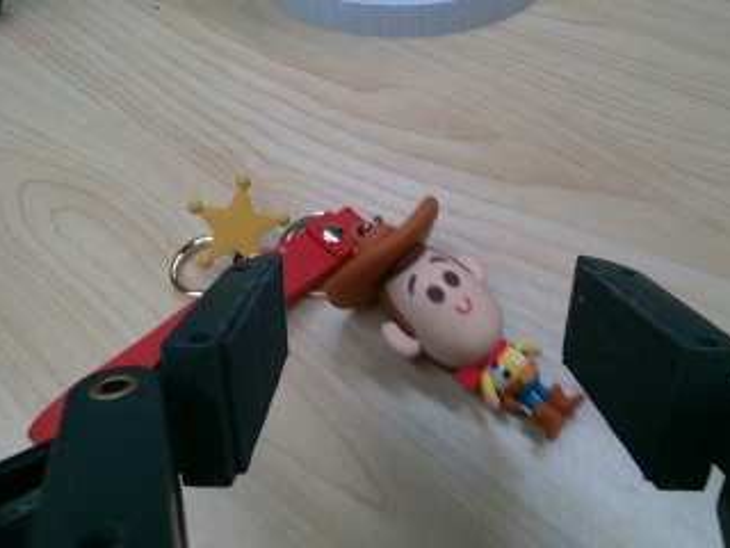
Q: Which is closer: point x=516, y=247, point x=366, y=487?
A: point x=366, y=487
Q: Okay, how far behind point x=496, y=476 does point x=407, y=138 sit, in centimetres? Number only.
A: 7
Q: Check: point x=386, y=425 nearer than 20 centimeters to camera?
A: Yes
